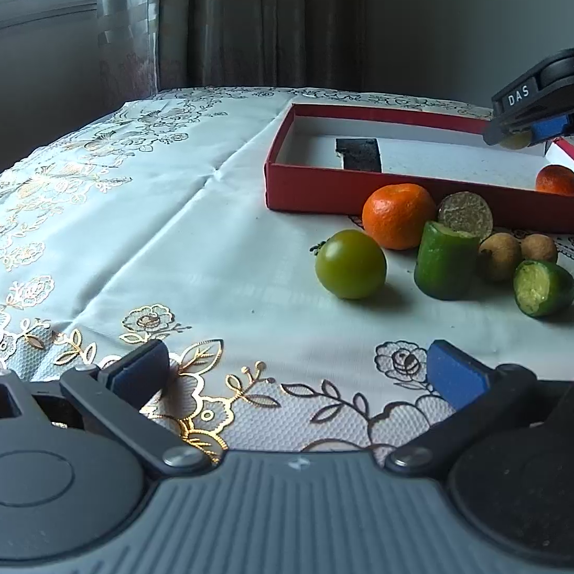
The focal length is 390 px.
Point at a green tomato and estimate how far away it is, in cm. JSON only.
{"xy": [350, 263], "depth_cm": 18.5}
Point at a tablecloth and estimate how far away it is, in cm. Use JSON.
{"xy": [152, 232], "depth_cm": 25.0}
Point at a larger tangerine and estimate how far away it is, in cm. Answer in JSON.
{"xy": [397, 215], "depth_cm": 22.1}
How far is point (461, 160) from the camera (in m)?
0.373
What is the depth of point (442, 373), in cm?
12.5
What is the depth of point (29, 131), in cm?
67.1
